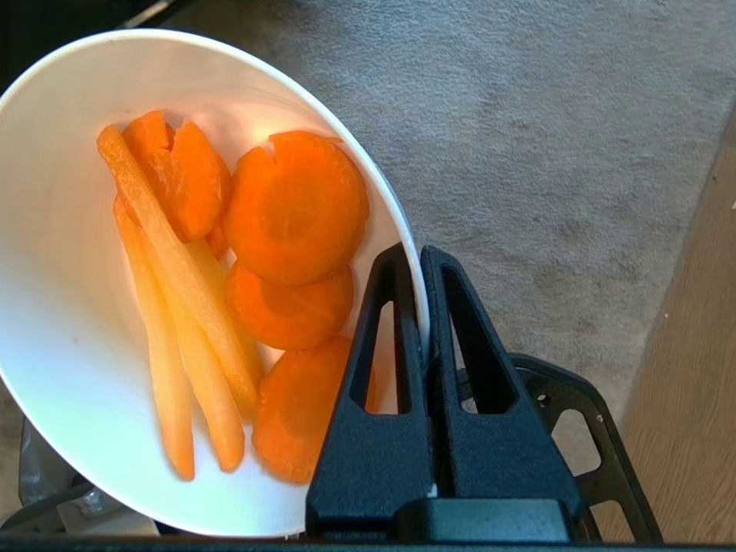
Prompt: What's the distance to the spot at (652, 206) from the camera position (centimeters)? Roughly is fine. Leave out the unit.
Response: 70

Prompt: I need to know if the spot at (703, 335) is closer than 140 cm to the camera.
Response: yes

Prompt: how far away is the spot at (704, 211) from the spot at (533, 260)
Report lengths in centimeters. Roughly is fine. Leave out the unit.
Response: 25

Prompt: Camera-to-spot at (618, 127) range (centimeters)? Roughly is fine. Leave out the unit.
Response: 67

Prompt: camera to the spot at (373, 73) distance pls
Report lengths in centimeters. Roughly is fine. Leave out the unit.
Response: 68

